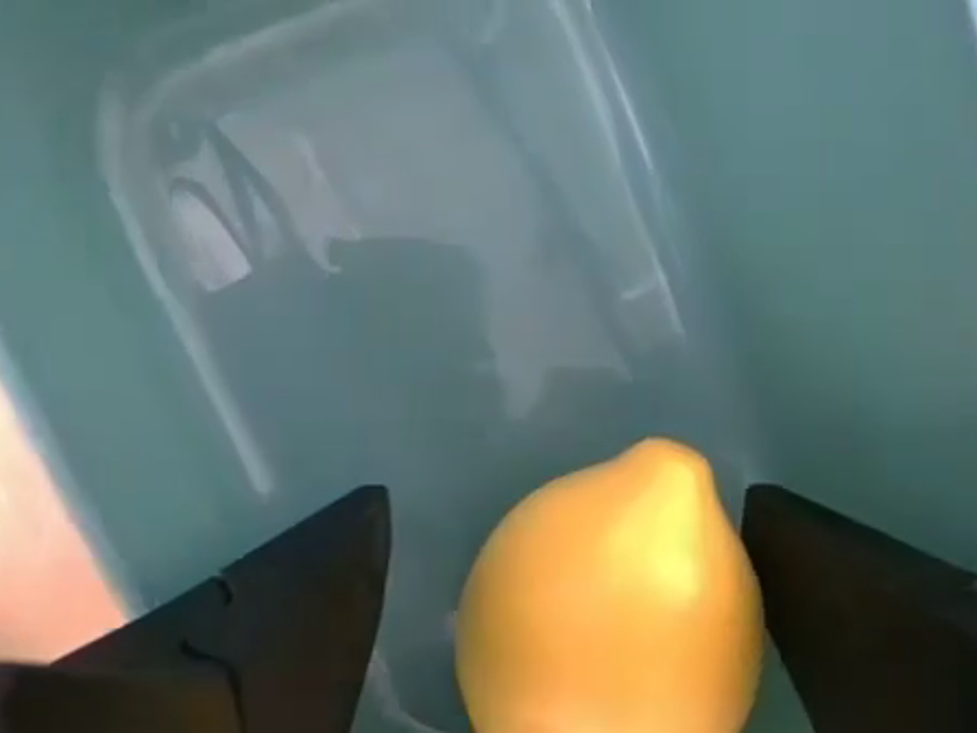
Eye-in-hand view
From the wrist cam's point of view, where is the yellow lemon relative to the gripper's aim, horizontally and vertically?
0.002m to the right and 0.003m down
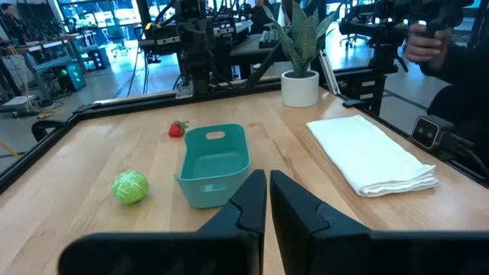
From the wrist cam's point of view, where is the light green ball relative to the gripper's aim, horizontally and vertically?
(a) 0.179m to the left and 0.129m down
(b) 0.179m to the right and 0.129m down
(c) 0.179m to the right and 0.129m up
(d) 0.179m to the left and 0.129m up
a
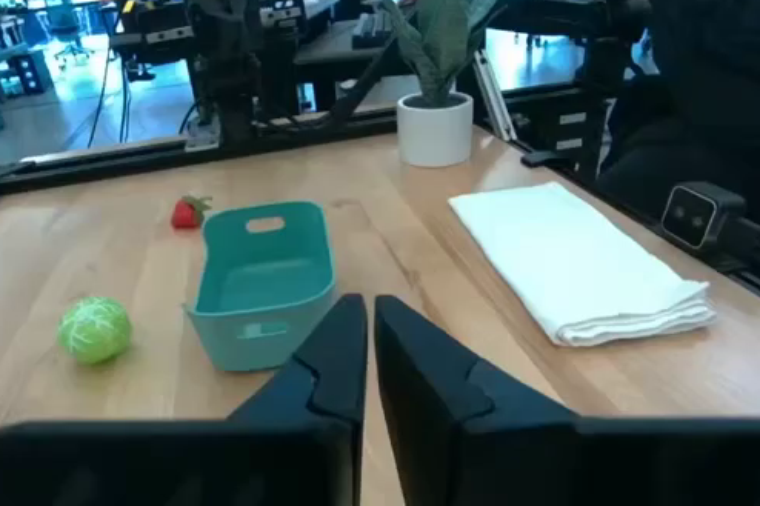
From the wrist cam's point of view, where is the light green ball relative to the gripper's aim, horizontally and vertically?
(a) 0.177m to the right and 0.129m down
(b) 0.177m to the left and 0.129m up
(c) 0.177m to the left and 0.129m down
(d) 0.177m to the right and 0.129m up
c
